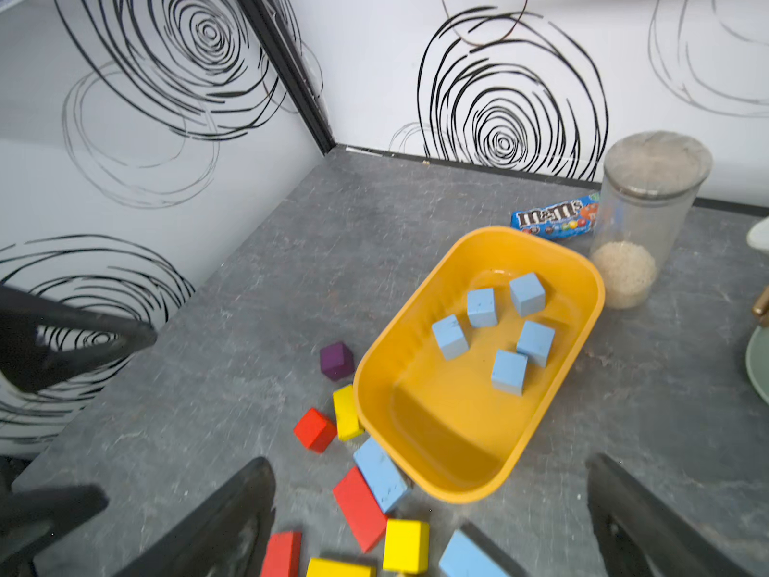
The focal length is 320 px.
1. Determine the physical width of the purple cube at (338, 365). (Unit: cm)
About 3.8 centimetres.
2. Estimate the distance that separates the blue candy packet at (565, 219) and the purple cube at (338, 365). (Unit: cm)
About 33.0 centimetres.
